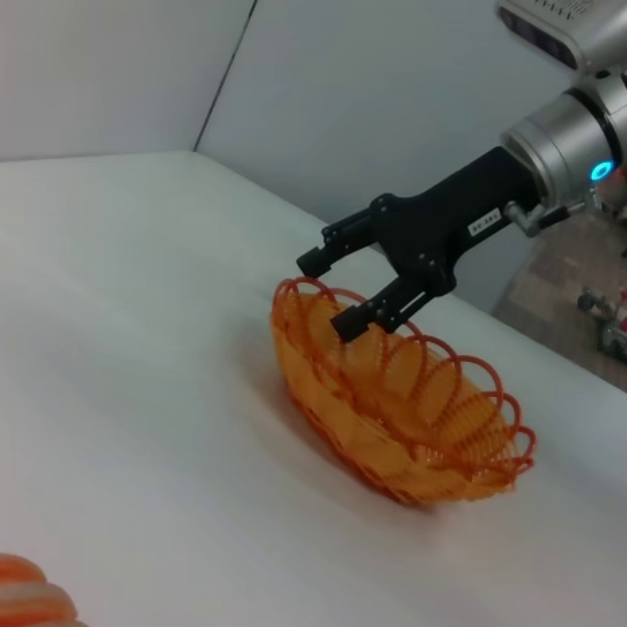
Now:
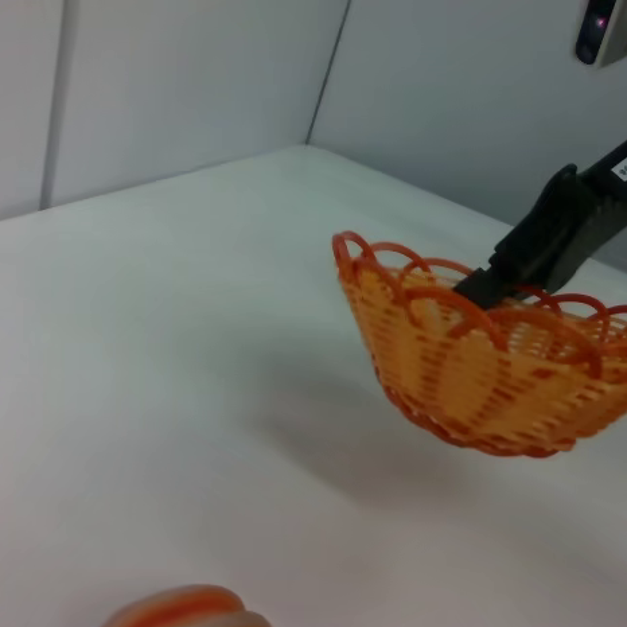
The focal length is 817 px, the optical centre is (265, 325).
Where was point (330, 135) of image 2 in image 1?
[218, 147]
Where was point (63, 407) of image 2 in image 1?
out of view
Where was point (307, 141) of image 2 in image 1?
[194, 149]
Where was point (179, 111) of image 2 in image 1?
[61, 93]
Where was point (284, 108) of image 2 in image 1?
[173, 112]
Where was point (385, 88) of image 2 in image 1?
[275, 108]
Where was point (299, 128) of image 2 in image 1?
[187, 136]
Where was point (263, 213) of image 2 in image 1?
[137, 209]
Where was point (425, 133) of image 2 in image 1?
[310, 158]
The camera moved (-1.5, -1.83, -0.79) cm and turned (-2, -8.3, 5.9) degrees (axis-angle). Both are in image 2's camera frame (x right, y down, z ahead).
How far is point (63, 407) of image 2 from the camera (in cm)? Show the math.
In image 1: out of view, so can't triangulate
Estimated depth ≈ 37.3 cm
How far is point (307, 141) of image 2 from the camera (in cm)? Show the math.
In image 1: (194, 149)
Lens distortion: small
Corrected for the turn = (194, 149) rotated by (2, 8.3, -5.9) degrees = (293, 122)
Parallax in y = 122 - 141 = -19 px
Pixels from centre = 122 - 325 = -203 px
Depth = (focal length × move down - pixels from centre × move ahead) / parallax = (817 × (-1.83) - (-203) × (-0.79)) / (-19) = (-1495.11 - 160.37) / (-19) = -1655.48 / (-19) = 87.1 cm
